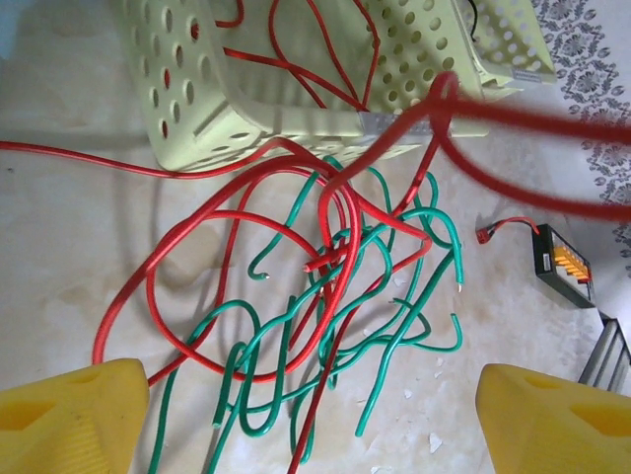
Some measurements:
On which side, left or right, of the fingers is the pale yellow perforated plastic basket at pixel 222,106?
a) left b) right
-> a) left
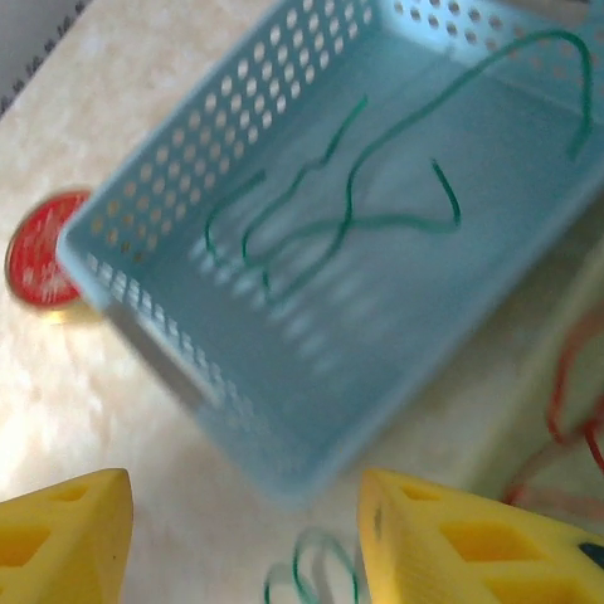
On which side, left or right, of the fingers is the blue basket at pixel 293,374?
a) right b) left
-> a) right
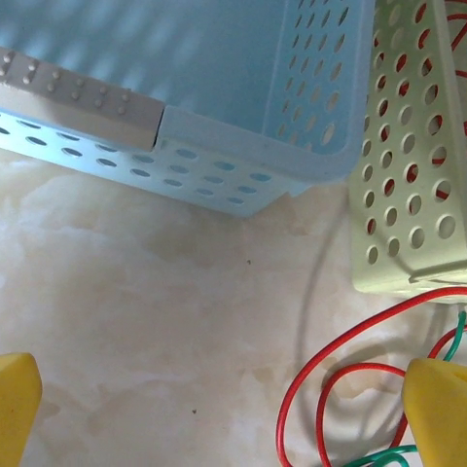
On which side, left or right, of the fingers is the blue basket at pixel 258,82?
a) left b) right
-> b) right
